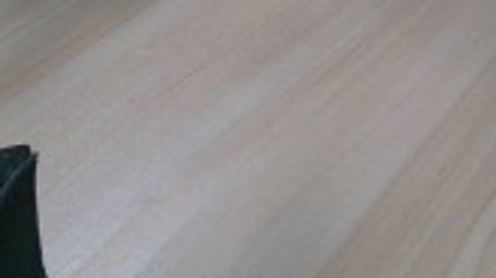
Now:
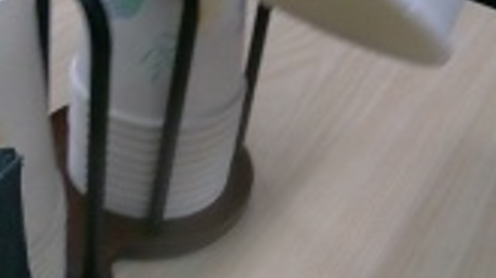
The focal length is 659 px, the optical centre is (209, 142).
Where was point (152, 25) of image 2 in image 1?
out of view
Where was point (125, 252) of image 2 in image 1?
out of view
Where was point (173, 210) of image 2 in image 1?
out of view
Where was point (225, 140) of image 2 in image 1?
out of view
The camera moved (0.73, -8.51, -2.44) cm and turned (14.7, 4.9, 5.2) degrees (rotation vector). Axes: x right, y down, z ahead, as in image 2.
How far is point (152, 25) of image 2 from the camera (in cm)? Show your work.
In image 1: out of view, so can't triangulate
Depth by eye ≈ 22.8 cm
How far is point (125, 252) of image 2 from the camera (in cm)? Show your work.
In image 1: out of view, so can't triangulate
Depth by eye ≈ 26.9 cm
